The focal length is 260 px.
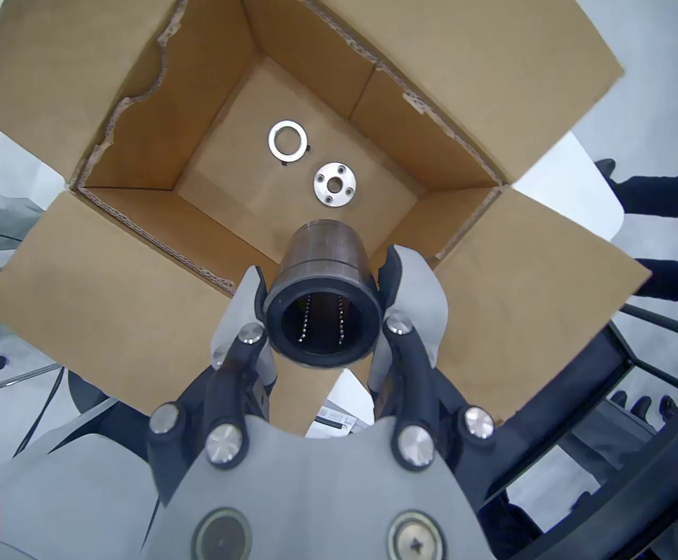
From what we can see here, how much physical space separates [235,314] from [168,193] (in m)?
0.31

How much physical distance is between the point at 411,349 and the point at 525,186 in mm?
435

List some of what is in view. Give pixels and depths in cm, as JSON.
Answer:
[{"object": "metal cylinder", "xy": [322, 307], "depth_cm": 12.2}]

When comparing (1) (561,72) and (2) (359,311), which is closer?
(2) (359,311)

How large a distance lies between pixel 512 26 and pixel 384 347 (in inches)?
9.73

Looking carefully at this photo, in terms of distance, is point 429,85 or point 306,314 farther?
point 429,85

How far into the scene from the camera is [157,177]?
0.30 meters

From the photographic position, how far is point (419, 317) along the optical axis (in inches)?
3.51

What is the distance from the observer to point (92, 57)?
172 millimetres

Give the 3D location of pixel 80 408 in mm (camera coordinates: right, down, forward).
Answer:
(-708, 393, 662)

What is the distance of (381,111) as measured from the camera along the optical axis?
0.25 m

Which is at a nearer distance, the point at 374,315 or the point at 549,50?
the point at 374,315

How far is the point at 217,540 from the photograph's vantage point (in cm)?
4.3

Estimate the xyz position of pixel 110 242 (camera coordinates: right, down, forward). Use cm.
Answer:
(-18.5, -2.4, 20.6)

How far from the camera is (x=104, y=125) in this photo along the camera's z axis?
0.19m

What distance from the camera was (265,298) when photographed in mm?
100

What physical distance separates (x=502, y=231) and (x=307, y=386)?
23.3 cm

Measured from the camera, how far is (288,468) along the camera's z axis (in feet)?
0.18
